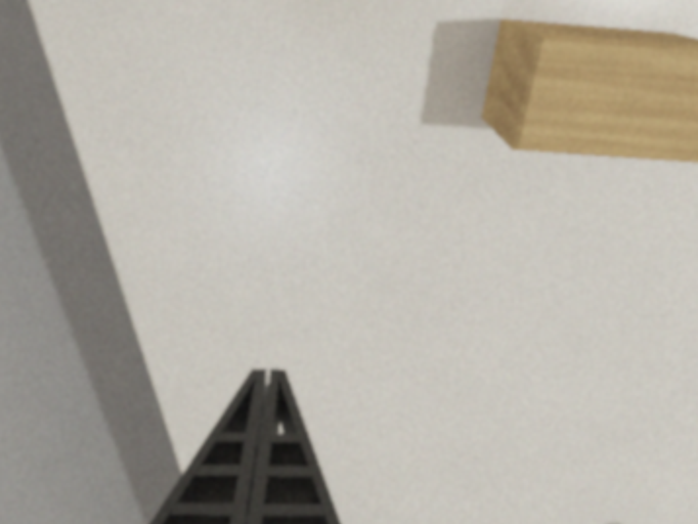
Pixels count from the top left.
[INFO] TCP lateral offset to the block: 10.2 centimeters to the right
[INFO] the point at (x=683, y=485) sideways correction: 21.6 centimeters to the right
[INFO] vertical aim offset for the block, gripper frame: 3.9 centimeters up
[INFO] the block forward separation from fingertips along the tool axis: 9.7 centimeters
